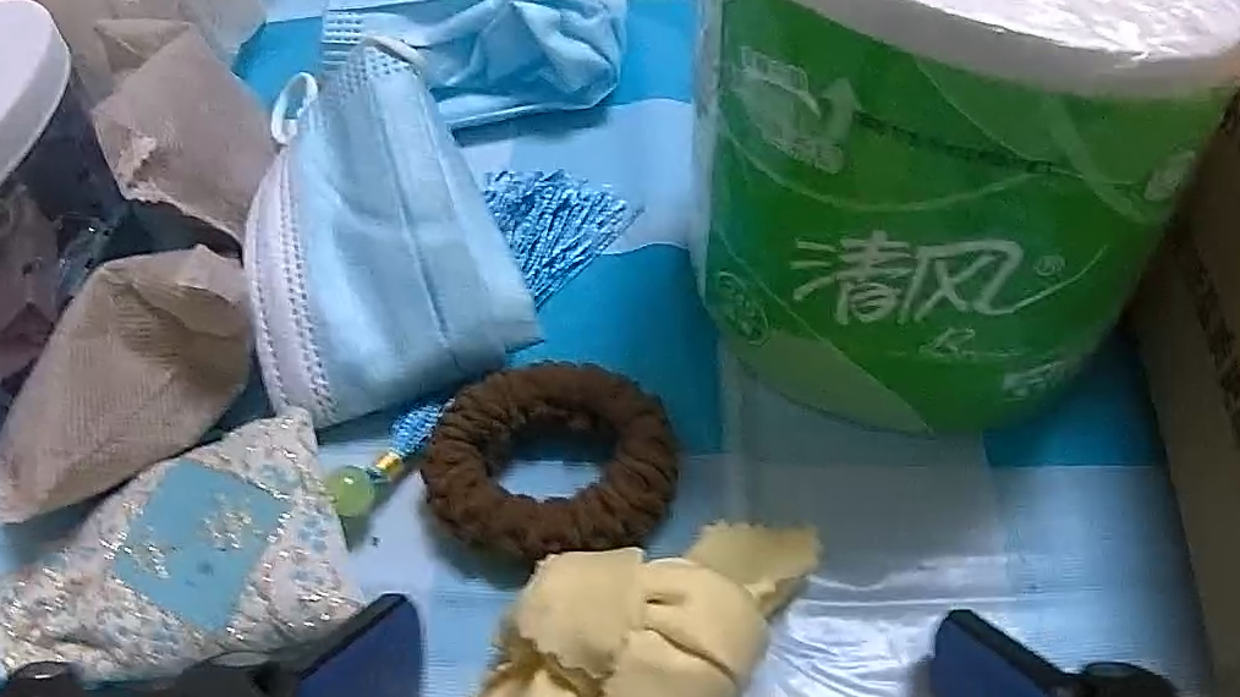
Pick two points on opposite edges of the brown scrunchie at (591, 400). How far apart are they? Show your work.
Real size ≈ 4.7 cm
Edge pixels: (425, 481), (675, 440)
Apparent size = √((675 - 425)² + (481 - 440)²) = 253 px
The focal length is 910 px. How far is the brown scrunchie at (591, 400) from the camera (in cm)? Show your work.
Distance from the camera = focal length · real size / apparent size = 910 · 4.7 / 253 = 16.9 cm
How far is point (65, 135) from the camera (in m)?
0.167
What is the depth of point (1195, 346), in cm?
16.0
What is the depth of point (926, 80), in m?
0.113
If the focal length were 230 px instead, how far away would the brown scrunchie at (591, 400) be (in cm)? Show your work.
Distance from the camera = focal length · real size / apparent size = 230 · 4.7 / 253 = 4.3 cm
